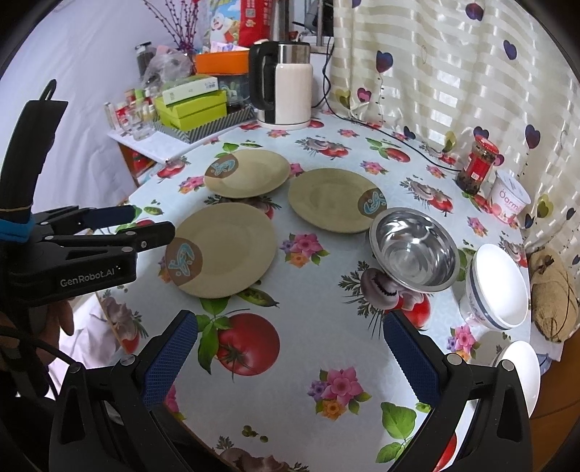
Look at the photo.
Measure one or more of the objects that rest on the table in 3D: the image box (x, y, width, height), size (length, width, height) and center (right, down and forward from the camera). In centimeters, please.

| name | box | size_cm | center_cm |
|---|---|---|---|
| stainless steel bowl | [369, 207, 91, 86] | [12.4, 12.2, 3.9] | [15.5, 2.3, 25.3] |

